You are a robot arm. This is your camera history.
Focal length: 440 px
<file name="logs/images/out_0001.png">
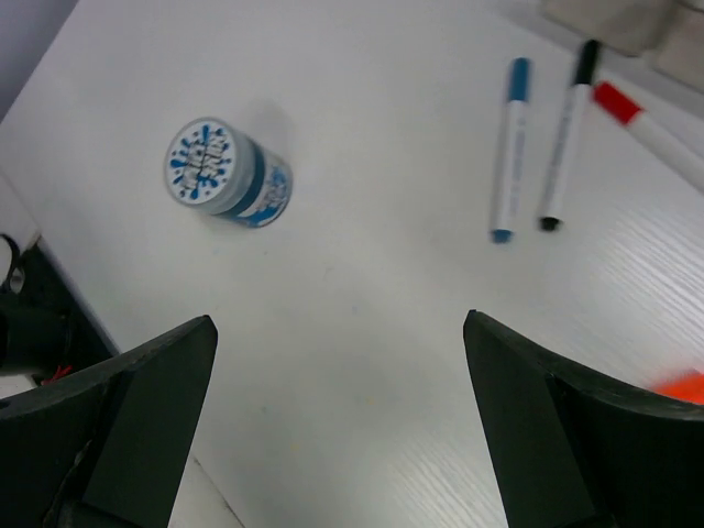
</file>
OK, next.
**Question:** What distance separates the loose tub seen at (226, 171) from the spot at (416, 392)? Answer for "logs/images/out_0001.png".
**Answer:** ~19.3 cm

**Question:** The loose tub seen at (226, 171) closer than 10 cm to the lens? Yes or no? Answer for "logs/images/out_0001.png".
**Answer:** no

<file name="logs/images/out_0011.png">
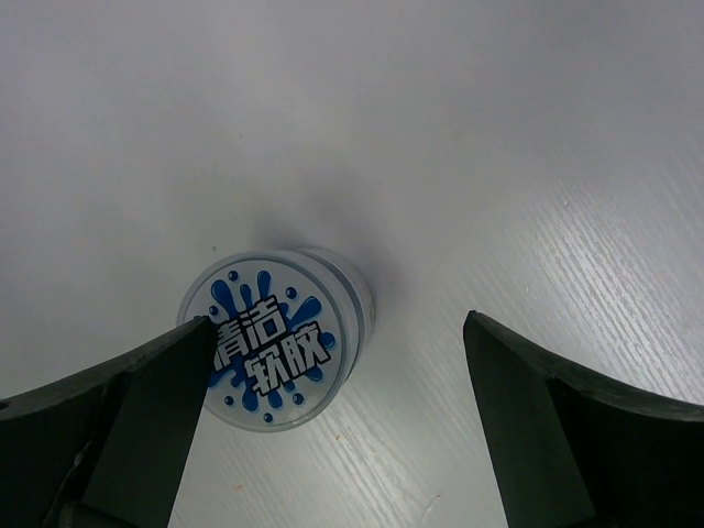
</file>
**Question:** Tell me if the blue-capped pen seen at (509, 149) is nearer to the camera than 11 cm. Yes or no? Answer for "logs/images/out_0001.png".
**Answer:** no

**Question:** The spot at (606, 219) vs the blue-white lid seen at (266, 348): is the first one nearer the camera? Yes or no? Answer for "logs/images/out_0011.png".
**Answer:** no

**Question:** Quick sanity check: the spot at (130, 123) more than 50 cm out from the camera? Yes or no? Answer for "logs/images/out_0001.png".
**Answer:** no

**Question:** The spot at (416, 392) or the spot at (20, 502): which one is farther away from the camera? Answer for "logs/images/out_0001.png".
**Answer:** the spot at (416, 392)

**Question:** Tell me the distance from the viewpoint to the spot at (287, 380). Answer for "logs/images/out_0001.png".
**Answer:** ~32.8 cm

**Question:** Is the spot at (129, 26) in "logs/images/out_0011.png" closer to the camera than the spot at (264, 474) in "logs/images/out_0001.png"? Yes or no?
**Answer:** yes

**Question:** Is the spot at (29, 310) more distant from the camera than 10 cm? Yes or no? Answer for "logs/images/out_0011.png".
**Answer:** yes

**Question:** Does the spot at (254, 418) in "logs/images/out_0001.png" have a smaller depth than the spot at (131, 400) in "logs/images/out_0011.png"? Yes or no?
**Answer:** no

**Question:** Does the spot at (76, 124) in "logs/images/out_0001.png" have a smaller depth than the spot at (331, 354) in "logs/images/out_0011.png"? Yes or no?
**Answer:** no

